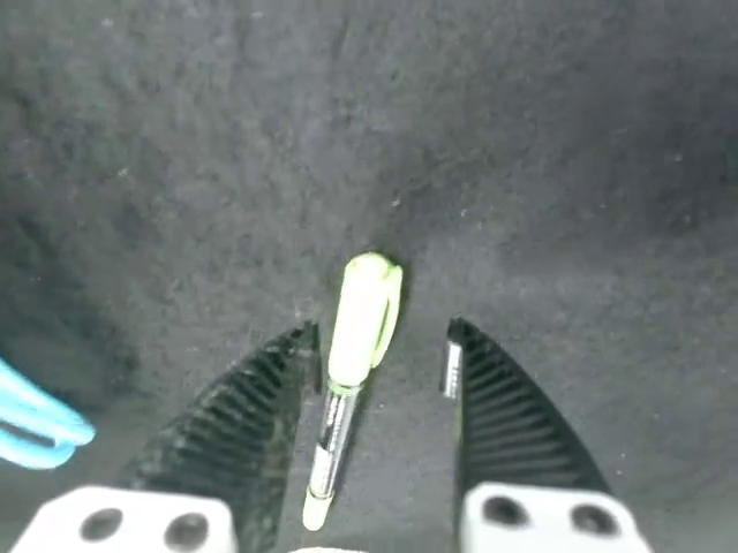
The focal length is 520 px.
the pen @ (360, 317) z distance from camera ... 137mm
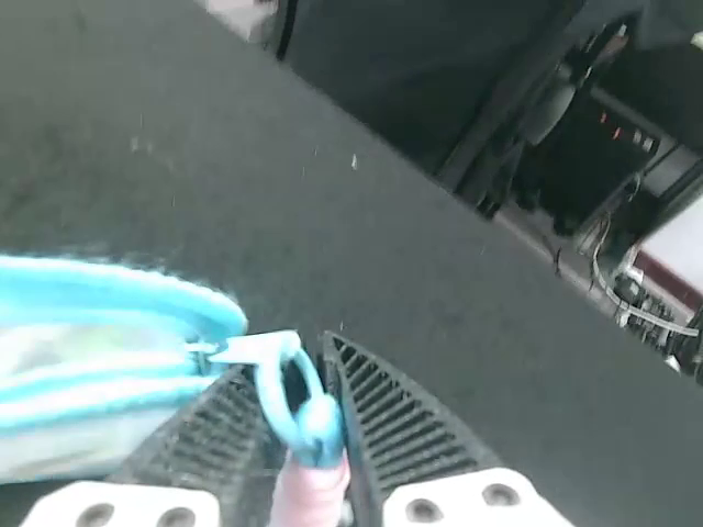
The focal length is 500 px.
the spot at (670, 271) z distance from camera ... 1607mm
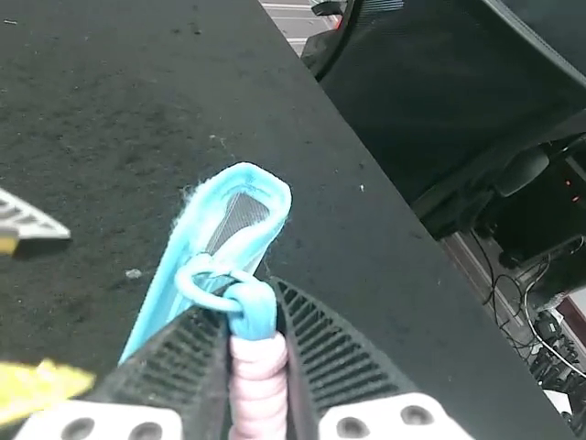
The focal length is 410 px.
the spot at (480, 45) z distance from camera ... 568mm
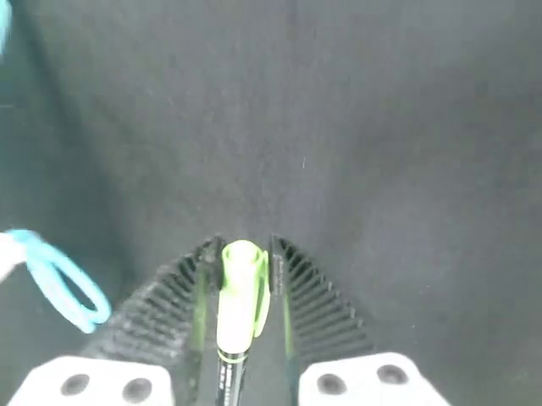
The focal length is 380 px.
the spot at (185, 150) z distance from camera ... 208mm
